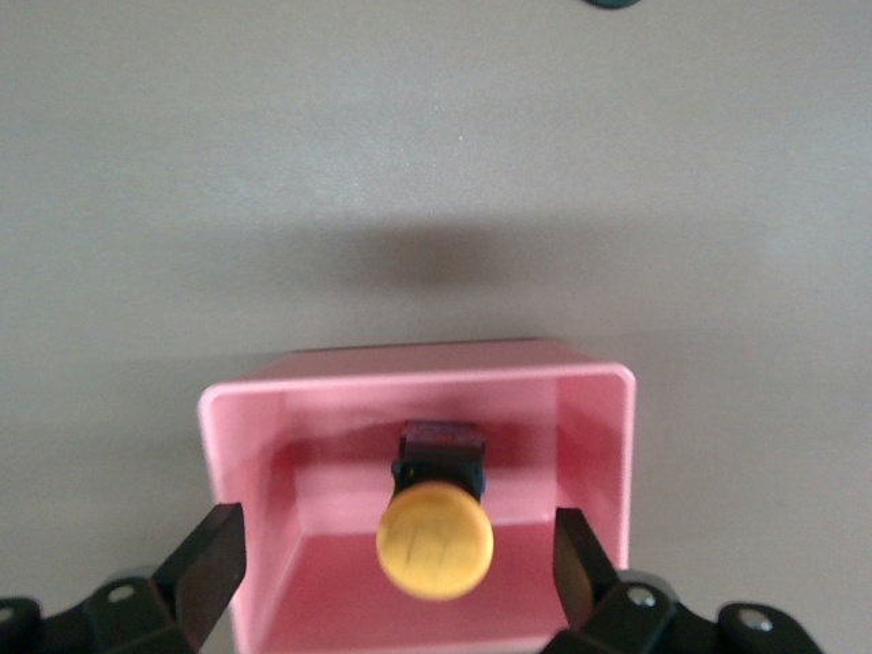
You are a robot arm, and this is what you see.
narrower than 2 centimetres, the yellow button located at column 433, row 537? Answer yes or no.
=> no
